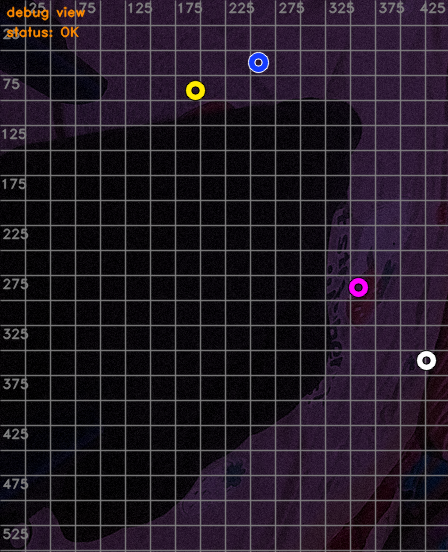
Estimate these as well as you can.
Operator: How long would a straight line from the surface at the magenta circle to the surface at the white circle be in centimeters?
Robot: Looks like 40.7 cm.
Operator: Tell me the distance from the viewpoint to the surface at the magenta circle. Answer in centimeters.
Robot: 39.2 cm.
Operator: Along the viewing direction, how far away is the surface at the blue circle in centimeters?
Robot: Looks like 22.0 cm.
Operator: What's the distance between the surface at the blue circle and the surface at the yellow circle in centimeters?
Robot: It comes to 5.6 cm.
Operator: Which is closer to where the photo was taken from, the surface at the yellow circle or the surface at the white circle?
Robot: The surface at the yellow circle, it seems.
